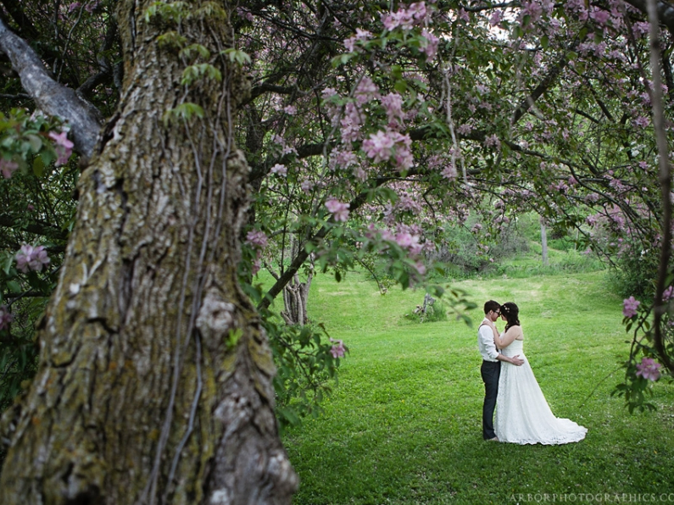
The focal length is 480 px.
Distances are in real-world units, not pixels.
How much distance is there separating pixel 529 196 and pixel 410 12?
2.81 meters

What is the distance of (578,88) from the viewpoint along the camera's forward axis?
425 cm

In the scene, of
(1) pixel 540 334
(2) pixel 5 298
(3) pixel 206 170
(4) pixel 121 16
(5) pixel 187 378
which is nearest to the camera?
(5) pixel 187 378

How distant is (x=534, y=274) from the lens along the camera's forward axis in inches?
682

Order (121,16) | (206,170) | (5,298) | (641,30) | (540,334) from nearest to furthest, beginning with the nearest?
1. (206,170)
2. (121,16)
3. (5,298)
4. (641,30)
5. (540,334)

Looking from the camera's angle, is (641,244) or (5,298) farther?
(641,244)

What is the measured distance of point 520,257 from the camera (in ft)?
64.9

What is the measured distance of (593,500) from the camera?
3.85 metres

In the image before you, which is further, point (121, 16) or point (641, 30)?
point (641, 30)

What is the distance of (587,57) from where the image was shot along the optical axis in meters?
3.82

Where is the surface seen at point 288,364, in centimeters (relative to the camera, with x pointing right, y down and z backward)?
(-21, 49, -209)

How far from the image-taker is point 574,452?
4.88 meters

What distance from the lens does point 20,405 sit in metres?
1.17

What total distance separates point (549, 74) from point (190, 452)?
4.06 metres

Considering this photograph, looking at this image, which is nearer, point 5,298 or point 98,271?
point 98,271

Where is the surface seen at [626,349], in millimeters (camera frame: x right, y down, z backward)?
(5505, 1842, -8913)

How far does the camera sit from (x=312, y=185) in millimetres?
3036

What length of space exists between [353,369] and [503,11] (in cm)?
678

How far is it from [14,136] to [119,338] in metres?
0.74

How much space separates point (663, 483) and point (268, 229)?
4196 millimetres

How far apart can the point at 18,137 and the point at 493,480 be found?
450 centimetres

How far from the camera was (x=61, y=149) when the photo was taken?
162 cm

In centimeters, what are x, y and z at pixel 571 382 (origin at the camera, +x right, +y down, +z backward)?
(367, 203, -737)
